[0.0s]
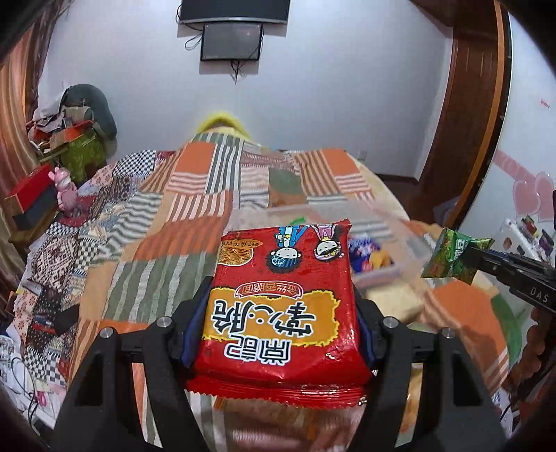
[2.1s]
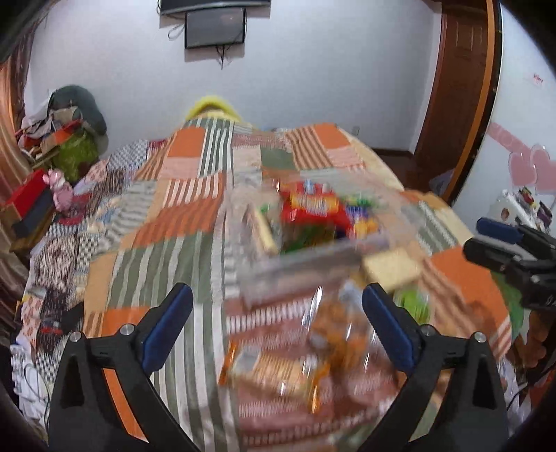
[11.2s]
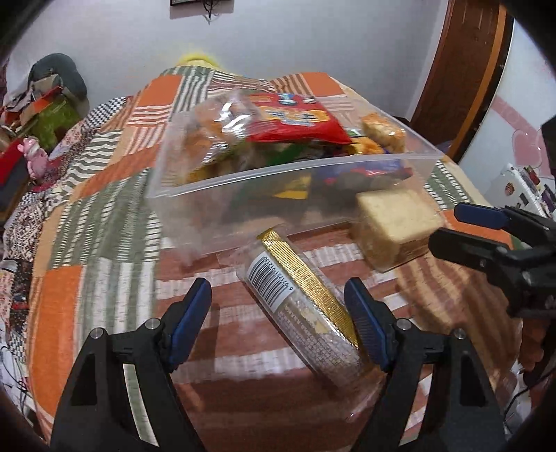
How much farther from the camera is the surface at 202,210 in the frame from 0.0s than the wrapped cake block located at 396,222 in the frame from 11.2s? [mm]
372 millimeters
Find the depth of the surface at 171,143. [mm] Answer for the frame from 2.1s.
approximately 636 millimeters
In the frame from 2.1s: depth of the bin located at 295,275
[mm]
approximately 227 millimeters
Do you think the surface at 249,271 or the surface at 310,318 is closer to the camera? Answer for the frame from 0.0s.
the surface at 310,318
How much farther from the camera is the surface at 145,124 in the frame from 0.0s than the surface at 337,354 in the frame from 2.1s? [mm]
1080 millimeters
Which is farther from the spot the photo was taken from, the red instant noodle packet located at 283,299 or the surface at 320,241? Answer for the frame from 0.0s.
the surface at 320,241
